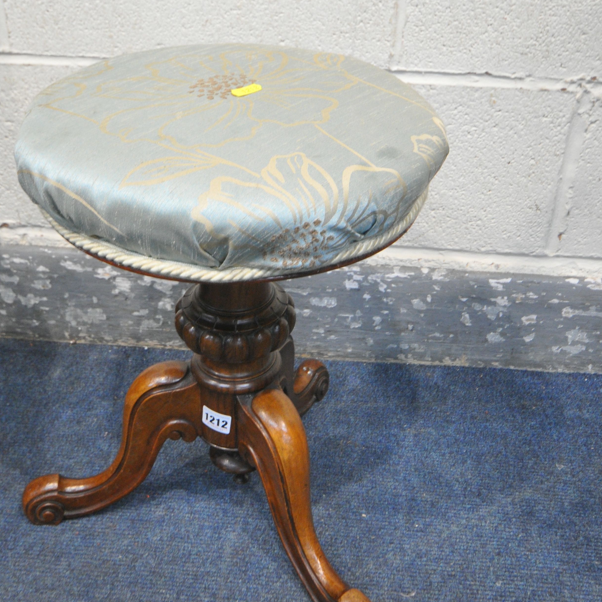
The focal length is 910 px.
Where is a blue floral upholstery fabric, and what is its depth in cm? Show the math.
Pixel: (231, 155)
Edges: (15, 152), (443, 159)
Span in the image = √((443 − 15)² + (159 − 152)²) = 428 px
True span ≈ 33.3 cm
Depth = focal length × true span / span in the image = 910 × 33.3 / 428 = 70.8 cm
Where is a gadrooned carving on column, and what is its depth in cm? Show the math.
Pixel: (235, 327)
Edges: (176, 328), (293, 325)
Span in the image = √((293 − 176)² + (328 − 325)²) = 117 px
True span ≈ 11.1 cm
Depth = focal length × true span / span in the image = 910 × 11.1 / 117 = 86.3 cm
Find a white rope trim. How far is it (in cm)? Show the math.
Pixel: (228, 274)
Edges: (66, 239), (411, 223)
Span in the image = √((411 − 66)² + (239 − 223)²) = 345 px
True span ≈ 26.5 cm
Depth = focal length × true span / span in the image = 910 × 26.5 / 345 = 69.9 cm
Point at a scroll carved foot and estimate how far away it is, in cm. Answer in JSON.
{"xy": [295, 518], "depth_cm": 90.4}
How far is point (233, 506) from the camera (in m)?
1.022
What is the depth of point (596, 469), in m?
1.075
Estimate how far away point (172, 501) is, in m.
1.026
